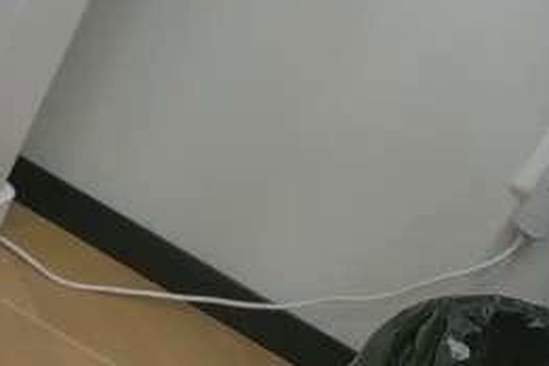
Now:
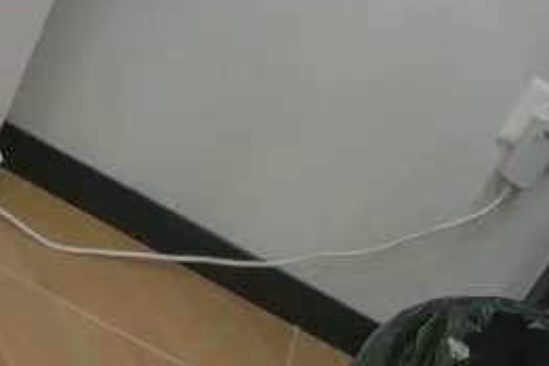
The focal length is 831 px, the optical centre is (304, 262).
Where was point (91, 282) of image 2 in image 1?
[98, 320]
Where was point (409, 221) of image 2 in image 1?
[420, 268]
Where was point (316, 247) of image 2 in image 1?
[326, 291]
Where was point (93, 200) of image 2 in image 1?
[104, 238]
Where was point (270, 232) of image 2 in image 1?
[280, 274]
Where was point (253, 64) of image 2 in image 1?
[268, 107]
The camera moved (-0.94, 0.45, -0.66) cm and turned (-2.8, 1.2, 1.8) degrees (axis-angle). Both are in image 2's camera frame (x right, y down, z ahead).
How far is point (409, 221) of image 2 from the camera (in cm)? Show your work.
Same point in image 1: (420, 268)
Lens distortion: small
With the camera's turn undone = (420, 268) rotated by (2.8, -1.2, -1.8) degrees = (402, 224)
Shift in x = 402 − 409 = -7 px, too small to triangulate
Depth by eye ≈ 107.3 cm
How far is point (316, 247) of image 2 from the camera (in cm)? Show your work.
Same point in image 1: (326, 291)
Lens distortion: small
With the camera's turn undone = (326, 291) rotated by (2.8, -1.2, -1.8) degrees = (309, 250)
Shift in x = 309 − 316 = -7 px, too small to triangulate
Depth by eye ≈ 109.5 cm
